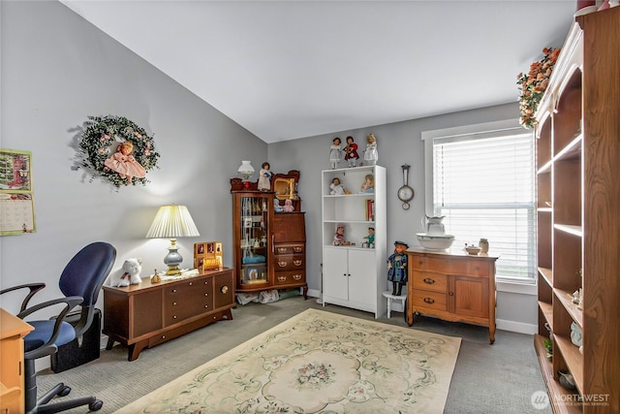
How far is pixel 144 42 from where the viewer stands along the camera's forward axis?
9.80 ft

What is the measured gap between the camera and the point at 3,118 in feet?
7.53

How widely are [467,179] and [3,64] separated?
14.2 feet

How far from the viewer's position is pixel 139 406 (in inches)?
76.8

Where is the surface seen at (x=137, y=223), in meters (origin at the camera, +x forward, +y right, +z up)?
(3.16, -1.80, -0.17)

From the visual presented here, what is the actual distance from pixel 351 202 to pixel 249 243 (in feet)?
4.98

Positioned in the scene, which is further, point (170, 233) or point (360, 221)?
point (360, 221)

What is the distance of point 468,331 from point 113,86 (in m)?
4.36

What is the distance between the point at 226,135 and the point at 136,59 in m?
1.34

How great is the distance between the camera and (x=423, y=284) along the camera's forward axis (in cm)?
325

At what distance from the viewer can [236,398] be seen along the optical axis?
6.64 feet

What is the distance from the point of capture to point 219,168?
4.09 metres

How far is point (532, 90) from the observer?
2.29 metres

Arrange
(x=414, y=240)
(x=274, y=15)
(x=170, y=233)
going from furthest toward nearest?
(x=414, y=240), (x=170, y=233), (x=274, y=15)

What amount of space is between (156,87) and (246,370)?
3032mm

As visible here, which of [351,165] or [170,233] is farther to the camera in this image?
[351,165]

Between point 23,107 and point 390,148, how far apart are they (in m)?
3.63

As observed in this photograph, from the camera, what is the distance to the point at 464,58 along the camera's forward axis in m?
2.57

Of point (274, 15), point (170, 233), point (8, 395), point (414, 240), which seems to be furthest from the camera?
point (414, 240)

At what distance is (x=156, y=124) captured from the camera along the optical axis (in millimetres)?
3367

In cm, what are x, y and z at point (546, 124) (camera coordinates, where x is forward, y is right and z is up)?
(252, 197, 69)

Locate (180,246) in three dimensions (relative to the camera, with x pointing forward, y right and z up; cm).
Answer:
(357, -152, -47)

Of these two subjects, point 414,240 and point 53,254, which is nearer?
point 53,254
